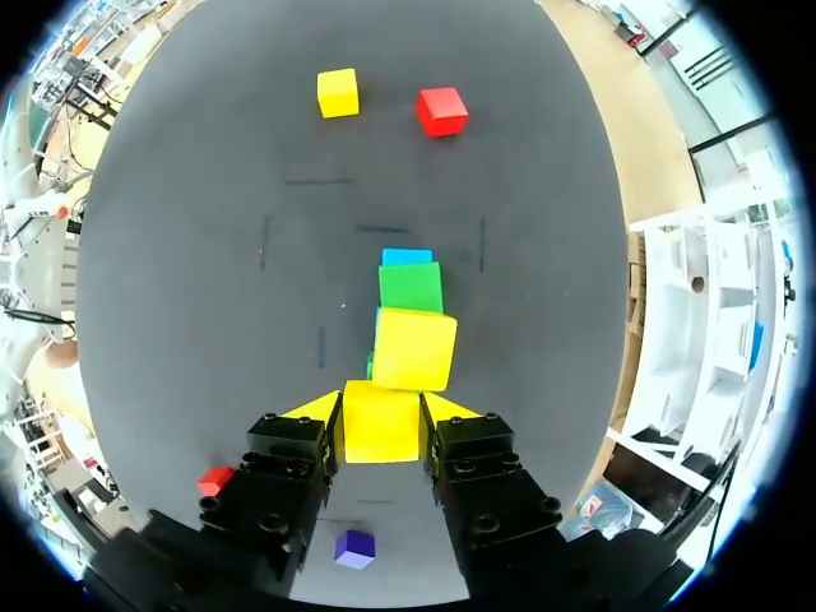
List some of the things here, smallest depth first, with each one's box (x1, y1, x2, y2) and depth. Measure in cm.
green cube: [379, 263, 444, 314]; 13.1 cm
blue cube: [381, 249, 433, 265]; 15.9 cm
red cube: [198, 468, 235, 496]; 16.0 cm
red cube: [416, 87, 469, 138]; 16.1 cm

